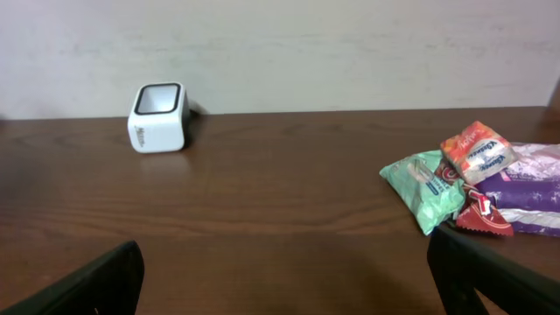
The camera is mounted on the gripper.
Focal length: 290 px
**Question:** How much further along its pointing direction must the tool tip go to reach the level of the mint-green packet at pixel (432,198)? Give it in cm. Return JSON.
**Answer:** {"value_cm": 19.1}

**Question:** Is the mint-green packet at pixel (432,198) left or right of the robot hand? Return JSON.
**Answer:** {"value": "right"}

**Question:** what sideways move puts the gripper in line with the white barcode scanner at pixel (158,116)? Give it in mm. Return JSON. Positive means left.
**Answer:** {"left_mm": 197}

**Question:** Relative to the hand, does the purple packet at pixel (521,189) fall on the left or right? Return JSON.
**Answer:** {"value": "right"}

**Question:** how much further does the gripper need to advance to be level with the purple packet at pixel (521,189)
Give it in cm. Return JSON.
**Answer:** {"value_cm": 17.9}

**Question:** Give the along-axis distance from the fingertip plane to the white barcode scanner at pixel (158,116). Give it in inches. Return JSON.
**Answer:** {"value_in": 14.8}

